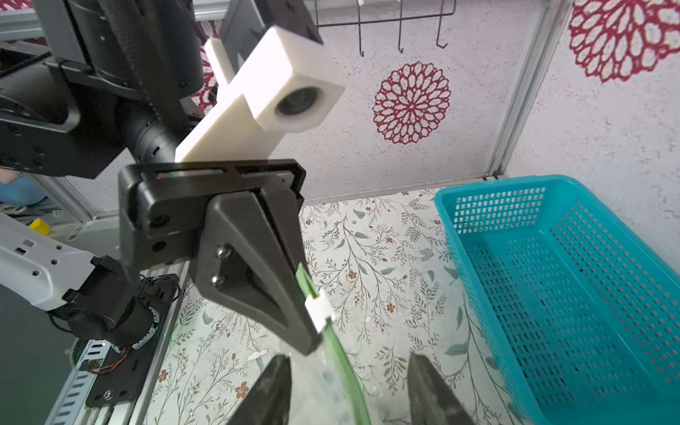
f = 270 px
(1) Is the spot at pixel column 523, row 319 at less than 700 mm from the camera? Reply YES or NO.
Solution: YES.
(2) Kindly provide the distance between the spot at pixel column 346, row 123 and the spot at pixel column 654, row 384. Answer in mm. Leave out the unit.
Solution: 627
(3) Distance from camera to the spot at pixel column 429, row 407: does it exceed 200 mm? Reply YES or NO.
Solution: NO.
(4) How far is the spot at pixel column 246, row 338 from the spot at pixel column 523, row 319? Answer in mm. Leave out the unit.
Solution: 448
